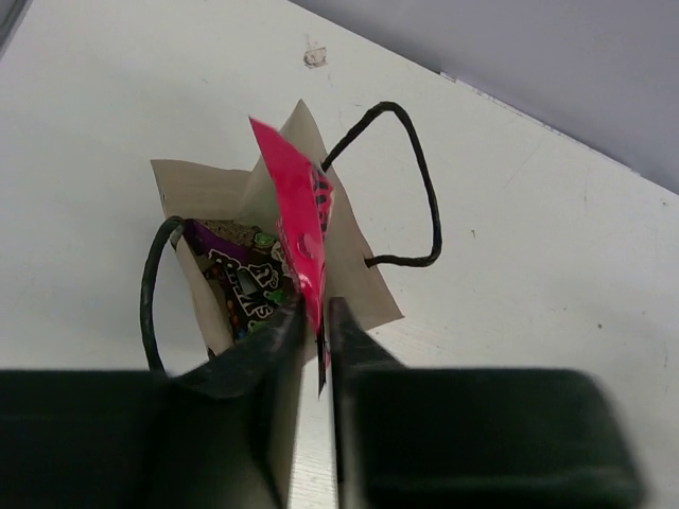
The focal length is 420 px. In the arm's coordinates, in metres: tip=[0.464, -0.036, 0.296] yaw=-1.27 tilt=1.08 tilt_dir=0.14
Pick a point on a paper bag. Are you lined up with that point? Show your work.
Paper bag: at (196, 191)
Where the gripper would land, going straight down: (247, 322)
Error right in the picture ≈ -0.046 m
Error up in the picture ≈ 0.067 m
Picture right, in the arm's axes = (cos(yaw), sin(yaw)) = (cos(-1.27), sin(-1.27)) = (0.296, -0.955)
Picture up, in the arm's axes = (-sin(yaw), cos(yaw)) = (0.955, 0.296)
Move = error right * picture right + error up * picture up = -0.046 * (0.296, -0.955) + 0.067 * (0.955, 0.296) = (0.050, 0.064) m
Goal = tip + move = (0.464, -0.036) + (0.050, 0.064) = (0.514, 0.028) m
Length of the move = sqrt(0.050^2 + 0.064^2) = 0.081 m
Lined up (within 0.02 m)? 0.081 >= 0.02, so no
